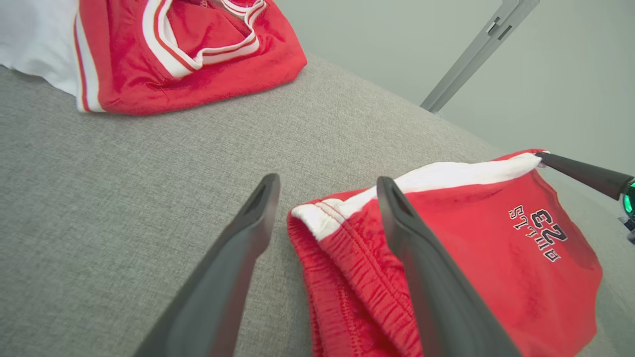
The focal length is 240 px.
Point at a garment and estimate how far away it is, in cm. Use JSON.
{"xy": [177, 55], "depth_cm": 16.5}
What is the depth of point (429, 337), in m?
0.058
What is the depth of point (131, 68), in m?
0.156
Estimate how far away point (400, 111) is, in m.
0.313
